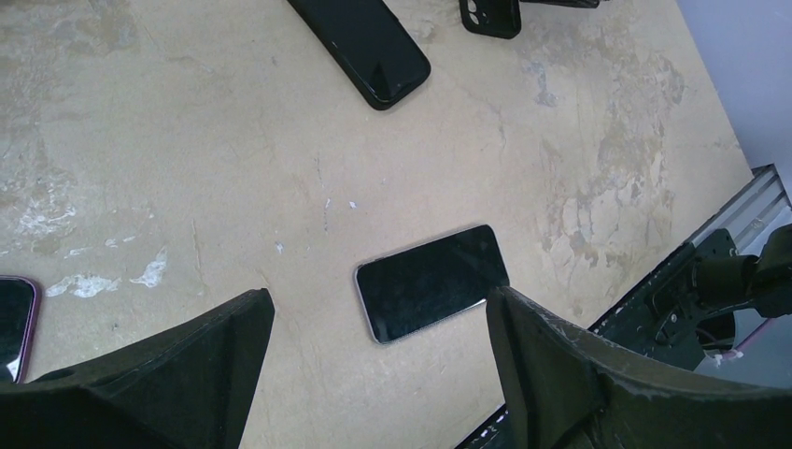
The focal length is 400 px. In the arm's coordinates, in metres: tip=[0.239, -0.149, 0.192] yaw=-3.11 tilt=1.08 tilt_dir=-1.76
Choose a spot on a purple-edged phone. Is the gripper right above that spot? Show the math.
Purple-edged phone: at (21, 295)
Spot straight below the gripper: (298, 303)
Gap right in the image ≈ -0.167 m
Gap up in the image ≈ 0.002 m
Image right, in the arm's axes = (cos(yaw), sin(yaw)) = (cos(-3.11), sin(-3.11)) = (-1.000, -0.032)
Image up, in the arm's axes = (-sin(yaw), cos(yaw)) = (0.032, -1.000)
Move = gap right × image right + gap up × image up = -0.167 × (-1.000, -0.032) + 0.002 × (0.032, -1.000) = (0.167, 0.003) m
Goal = tip + move = (0.239, -0.149) + (0.167, 0.003) = (0.406, -0.146) m
Distance to move = √(0.167² + 0.003²) = 0.167 m
Lined up (within 0.02 m)? 0.167 ≥ 0.02, so no
